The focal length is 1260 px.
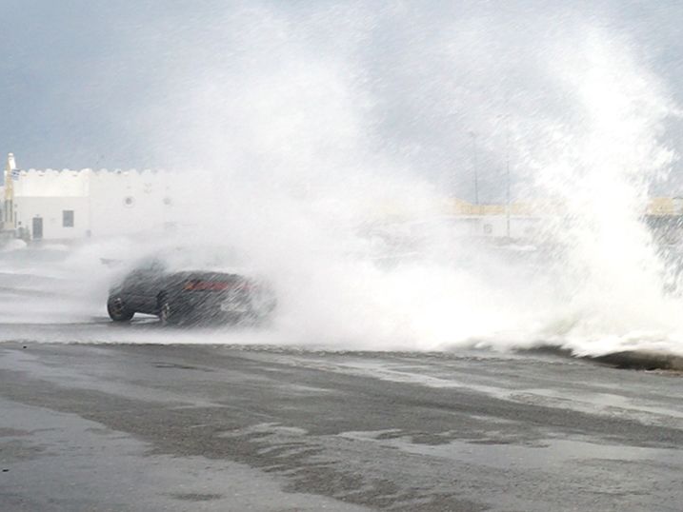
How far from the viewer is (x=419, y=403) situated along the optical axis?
11448 mm

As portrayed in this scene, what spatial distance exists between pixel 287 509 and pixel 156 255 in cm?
1636

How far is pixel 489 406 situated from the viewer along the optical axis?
11.2m

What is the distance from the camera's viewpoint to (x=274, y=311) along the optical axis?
69.0 feet

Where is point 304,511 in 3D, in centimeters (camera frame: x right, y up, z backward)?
(-20, -136, -671)

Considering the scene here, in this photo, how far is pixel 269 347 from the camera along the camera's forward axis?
1771cm

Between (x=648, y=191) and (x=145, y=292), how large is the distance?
897cm

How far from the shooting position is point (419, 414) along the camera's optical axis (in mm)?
10612

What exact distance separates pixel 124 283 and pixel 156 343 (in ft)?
16.5

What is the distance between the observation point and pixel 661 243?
25.9 metres

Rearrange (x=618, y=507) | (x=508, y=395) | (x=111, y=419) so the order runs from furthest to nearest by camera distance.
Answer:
(x=508, y=395)
(x=111, y=419)
(x=618, y=507)

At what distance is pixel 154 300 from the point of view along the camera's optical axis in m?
22.3

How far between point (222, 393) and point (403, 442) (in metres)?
3.36

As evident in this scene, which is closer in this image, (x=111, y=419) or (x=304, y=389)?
(x=111, y=419)

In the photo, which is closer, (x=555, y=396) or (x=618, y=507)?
(x=618, y=507)

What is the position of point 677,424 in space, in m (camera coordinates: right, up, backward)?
(2.71, -1.36, -10.18)

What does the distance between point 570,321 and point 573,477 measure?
36.6 feet

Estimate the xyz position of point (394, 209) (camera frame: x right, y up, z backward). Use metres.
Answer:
(1.20, 1.04, -28.32)

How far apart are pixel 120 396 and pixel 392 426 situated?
10.2 feet

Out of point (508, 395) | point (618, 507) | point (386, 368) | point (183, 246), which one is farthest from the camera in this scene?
point (183, 246)

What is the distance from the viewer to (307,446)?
8.81m

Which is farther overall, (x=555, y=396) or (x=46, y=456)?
(x=555, y=396)

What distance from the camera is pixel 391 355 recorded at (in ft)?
55.4
